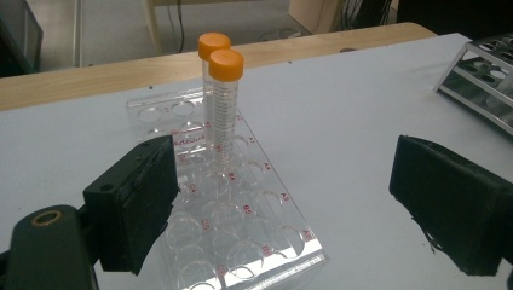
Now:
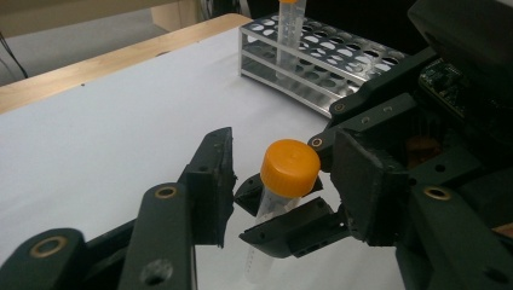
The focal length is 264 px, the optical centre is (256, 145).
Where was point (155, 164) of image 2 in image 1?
[362, 154]
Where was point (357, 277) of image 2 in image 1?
out of view
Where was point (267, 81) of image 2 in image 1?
[473, 104]
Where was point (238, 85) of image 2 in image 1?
[434, 100]
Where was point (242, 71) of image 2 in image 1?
[441, 87]
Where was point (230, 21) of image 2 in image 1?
[412, 30]
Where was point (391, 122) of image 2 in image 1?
out of view
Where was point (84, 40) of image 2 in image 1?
[226, 17]
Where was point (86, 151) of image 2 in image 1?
[301, 123]
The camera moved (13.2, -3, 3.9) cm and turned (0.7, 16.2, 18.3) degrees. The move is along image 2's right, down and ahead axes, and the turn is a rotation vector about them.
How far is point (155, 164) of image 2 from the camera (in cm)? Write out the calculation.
Same point in image 1: (362, 154)
Lens distortion: small
Corrected for the turn = (362, 154) rotated by (-0.7, -16.2, -18.3) degrees = (282, 136)
Shift in x = 282 - 155 = 127 px
Pixels from centre = 282 - 256 = 26 px
Depth = (focal length * move right - pixels from centre * move ahead) / shift = (264 * 13.2 - 26 * 3.9) / 127 = (3484.8 - 101.4) / 127 = 3383.4 / 127 = 26.6 cm
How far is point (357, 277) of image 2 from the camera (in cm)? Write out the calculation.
Same point in image 1: out of view, so can't triangulate
Estimated depth ≈ 20.2 cm
